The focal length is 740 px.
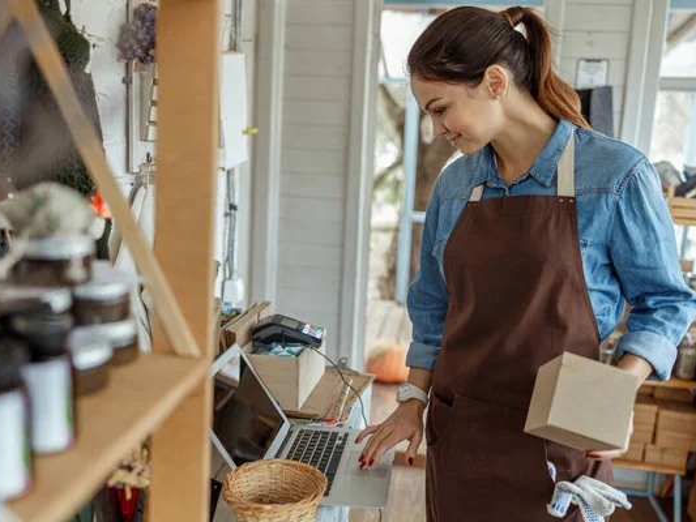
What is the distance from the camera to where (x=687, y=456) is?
3.08 metres

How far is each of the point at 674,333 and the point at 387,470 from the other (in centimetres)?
67

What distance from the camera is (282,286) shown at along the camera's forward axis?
134 inches

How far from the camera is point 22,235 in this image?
624 mm

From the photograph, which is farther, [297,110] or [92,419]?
[297,110]

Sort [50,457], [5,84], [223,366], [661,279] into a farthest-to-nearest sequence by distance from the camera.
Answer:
1. [223,366]
2. [661,279]
3. [5,84]
4. [50,457]

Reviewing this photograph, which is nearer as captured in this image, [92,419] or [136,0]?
[92,419]

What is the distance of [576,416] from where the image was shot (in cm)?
114

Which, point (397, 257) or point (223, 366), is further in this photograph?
point (397, 257)

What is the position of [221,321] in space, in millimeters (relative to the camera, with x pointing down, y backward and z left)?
(179, -2163, 373)

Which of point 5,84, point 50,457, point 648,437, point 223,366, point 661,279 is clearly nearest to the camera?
point 50,457

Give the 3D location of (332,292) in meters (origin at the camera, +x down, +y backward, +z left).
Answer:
(0.15, -3.37, 0.07)

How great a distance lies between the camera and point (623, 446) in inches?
45.8

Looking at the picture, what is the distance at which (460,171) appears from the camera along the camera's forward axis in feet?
5.25

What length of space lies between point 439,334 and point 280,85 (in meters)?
1.87

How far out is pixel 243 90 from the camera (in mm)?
2707

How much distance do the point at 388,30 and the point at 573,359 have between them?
4445 millimetres

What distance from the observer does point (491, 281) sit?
4.73 feet

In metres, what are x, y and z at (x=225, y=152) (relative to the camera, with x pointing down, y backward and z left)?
(-0.38, -2.53, 0.42)

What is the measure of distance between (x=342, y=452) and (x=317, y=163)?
5.82ft

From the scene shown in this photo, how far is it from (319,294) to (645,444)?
1.53 metres

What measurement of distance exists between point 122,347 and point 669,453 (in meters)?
2.92

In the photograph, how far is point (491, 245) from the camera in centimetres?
146
